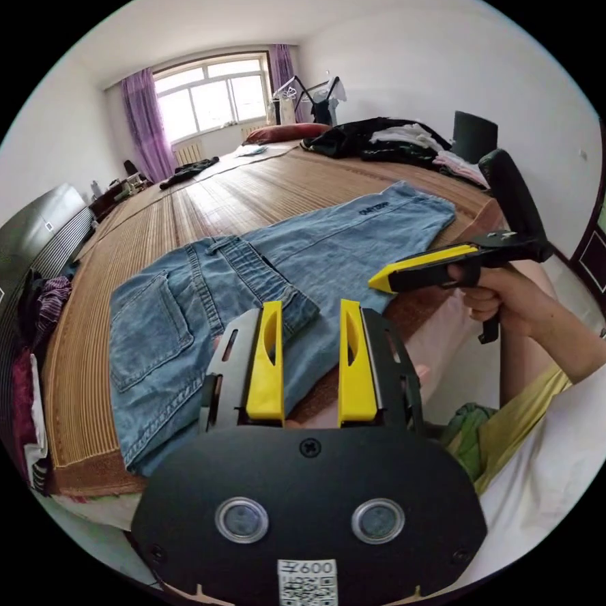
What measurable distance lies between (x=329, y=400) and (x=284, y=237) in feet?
1.459

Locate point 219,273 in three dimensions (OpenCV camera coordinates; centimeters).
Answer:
(-18.7, -6.4, 40.6)

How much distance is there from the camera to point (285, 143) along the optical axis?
1824 mm

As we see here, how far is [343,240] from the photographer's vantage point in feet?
1.745

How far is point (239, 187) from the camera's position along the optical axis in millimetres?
1025

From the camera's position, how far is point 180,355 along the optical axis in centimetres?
31.9

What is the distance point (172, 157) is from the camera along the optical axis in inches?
144.32

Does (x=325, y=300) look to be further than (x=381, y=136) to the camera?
No

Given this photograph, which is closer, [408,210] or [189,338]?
[189,338]

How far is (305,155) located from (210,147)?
498.7cm

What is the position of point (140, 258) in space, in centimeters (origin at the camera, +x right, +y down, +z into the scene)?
(-74.1, -20.2, 68.8)

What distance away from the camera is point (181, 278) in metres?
0.406

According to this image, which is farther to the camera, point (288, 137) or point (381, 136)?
point (288, 137)

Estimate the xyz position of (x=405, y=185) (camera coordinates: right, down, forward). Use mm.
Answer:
(477, -554, 735)

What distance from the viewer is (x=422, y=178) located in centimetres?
83.0

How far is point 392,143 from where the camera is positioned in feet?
3.468

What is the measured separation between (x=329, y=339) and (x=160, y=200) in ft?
6.018

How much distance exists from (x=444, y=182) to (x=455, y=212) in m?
0.370

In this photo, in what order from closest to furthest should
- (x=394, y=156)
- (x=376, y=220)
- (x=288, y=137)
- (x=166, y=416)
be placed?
1. (x=166, y=416)
2. (x=376, y=220)
3. (x=394, y=156)
4. (x=288, y=137)

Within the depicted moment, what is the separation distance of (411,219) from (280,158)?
1.402 m

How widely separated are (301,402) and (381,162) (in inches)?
58.15

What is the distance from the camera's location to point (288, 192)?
0.857 m

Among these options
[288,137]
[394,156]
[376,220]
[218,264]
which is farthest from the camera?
[288,137]
